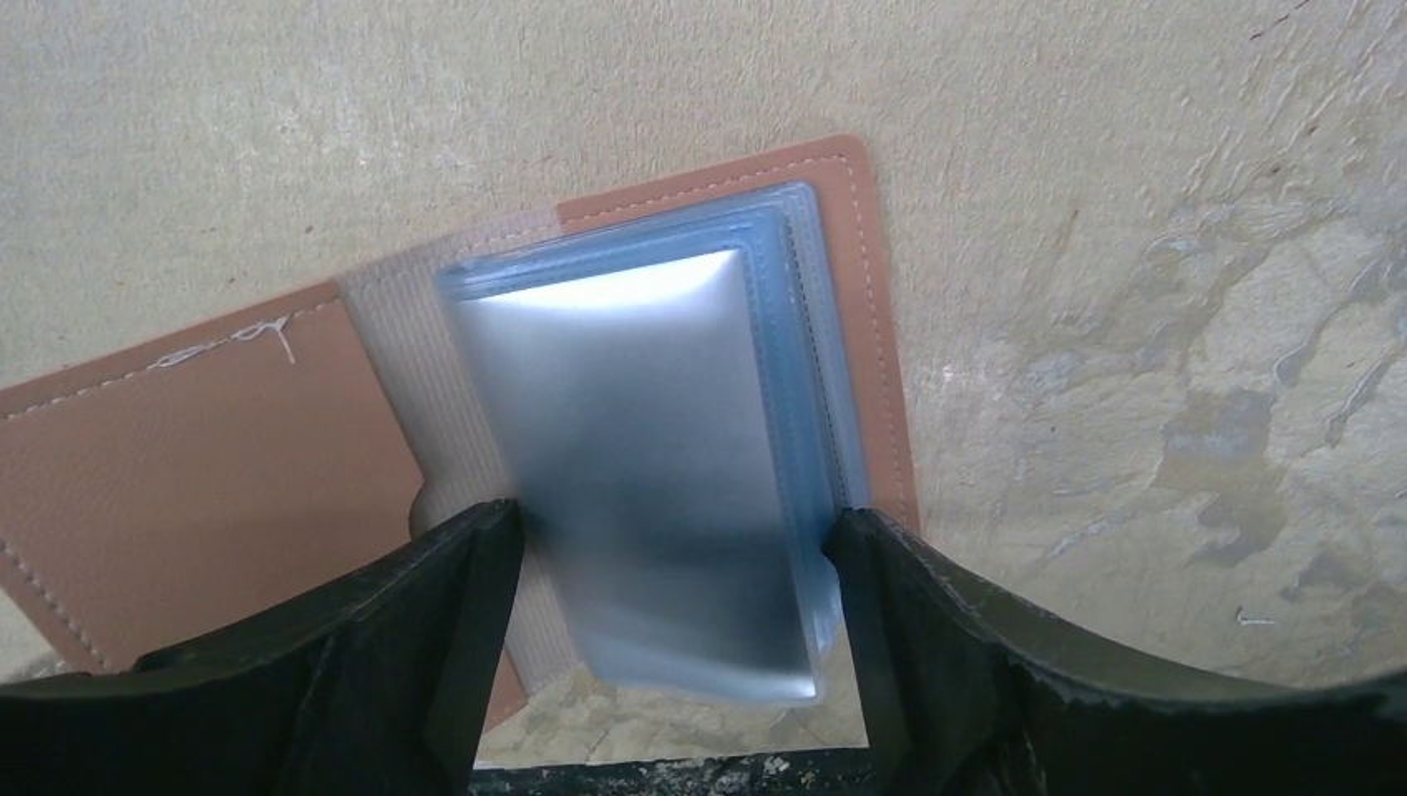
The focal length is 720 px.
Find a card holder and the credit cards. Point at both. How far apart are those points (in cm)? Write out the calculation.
Card holder: pixel (199, 473), depth ≈ 14.5 cm
Credit cards: pixel (664, 431), depth ≈ 13.5 cm
Difference in the image plane ≈ 9.6 cm
Depth difference = 14.5 - 13.5 = 1.0 cm
Distance = sqrt(difference in the image plane^2 + depth difference^2) = sqrt(9.6^2 + 1.0^2) = 9.7 cm
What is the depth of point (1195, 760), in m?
0.05
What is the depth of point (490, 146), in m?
0.14
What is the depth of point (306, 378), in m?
0.15
